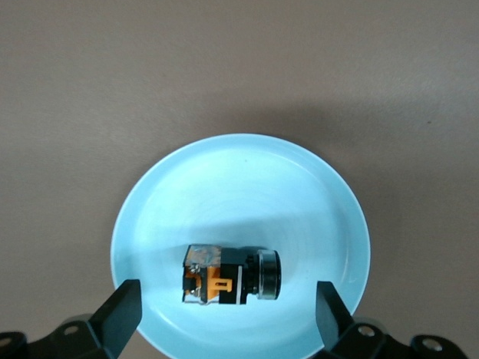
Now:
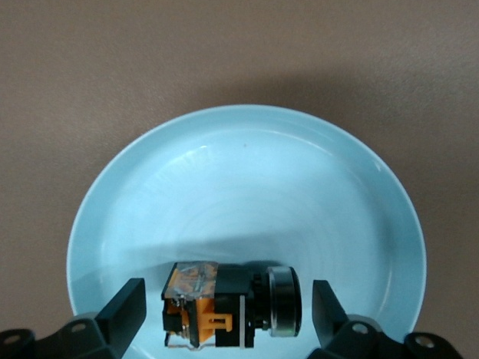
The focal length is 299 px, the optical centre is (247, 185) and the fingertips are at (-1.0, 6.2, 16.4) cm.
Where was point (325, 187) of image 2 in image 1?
[301, 193]
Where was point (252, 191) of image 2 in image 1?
[249, 194]
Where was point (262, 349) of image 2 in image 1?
[252, 306]
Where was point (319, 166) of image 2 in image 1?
[298, 178]
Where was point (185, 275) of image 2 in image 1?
[198, 253]
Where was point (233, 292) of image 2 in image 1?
[234, 263]
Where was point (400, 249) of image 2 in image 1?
[353, 241]
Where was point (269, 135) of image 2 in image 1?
[264, 154]
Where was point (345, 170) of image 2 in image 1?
[316, 182]
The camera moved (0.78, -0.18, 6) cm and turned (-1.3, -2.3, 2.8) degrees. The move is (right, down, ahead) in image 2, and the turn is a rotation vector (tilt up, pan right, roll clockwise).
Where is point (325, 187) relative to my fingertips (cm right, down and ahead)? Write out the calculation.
Match in image 1: (301, 193)
Lens distortion: small
Corrected for the turn = (301, 193) rotated by (1.3, 2.3, -2.8) degrees = (314, 183)
Parallax in x = 314 - 325 = -11 px
Pixels from centre = 314 - 247 = 67 px
Depth = (focal length × move right - pixels from centre × move ahead) / parallax = (299 × 0.78 - 67 × 6) / (-11) = (233.22 - 402) / (-11) = -168.78 / (-11) = 15.3 cm
Right of the camera = (x - centre x) × depth / focal length = (325 - 247) × 15.3 / 299 = 4.0 cm
Down from the camera = (y - centre y) × depth / focal length = (187 - 185) × 15.3 / 299 = 0.1 cm
From the fingertips = (right, down, depth) - fingertips = (4.0, 0.1, 15.3) - (-1.0, 6.2, 16.4) = (5.0, -6.1, -1.1) cm
If I closed now, would that point be between the fingertips? no
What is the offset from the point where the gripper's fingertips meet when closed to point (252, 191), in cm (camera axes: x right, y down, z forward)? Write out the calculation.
Match in image 1: (249, 194)
Lens distortion: small
Corrected for the turn = (249, 194) rotated by (1.3, 2.3, -2.8) degrees = (261, 187)
Parallax in x = 261 - 252 = 9 px, too small to triangulate
Depth by eye ≈ 15.8 cm
Right of the camera = (x - centre x) × depth / focal length = (252 - 247) × 15.8 / 299 = 0.3 cm
Down from the camera = (y - centre y) × depth / focal length = (191 - 185) × 15.8 / 299 = 0.3 cm
From the fingertips = (right, down, depth) - fingertips = (0.3, 0.3, 15.8) - (-1.0, 6.2, 16.4) = (1.3, -5.9, -0.6) cm
If I closed now, would that point be between the fingertips? no
